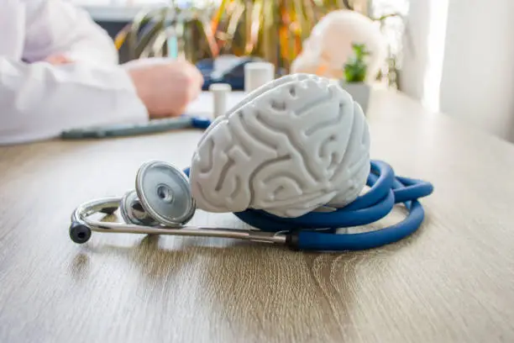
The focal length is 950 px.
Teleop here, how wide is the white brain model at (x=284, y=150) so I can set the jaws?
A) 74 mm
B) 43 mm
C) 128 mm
C
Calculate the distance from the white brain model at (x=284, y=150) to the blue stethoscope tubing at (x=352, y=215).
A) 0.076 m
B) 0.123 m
A
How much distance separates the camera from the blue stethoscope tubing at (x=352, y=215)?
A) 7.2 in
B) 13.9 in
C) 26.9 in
C
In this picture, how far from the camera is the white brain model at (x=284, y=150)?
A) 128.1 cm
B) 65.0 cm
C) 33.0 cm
B
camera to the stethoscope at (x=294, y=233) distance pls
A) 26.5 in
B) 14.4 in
A
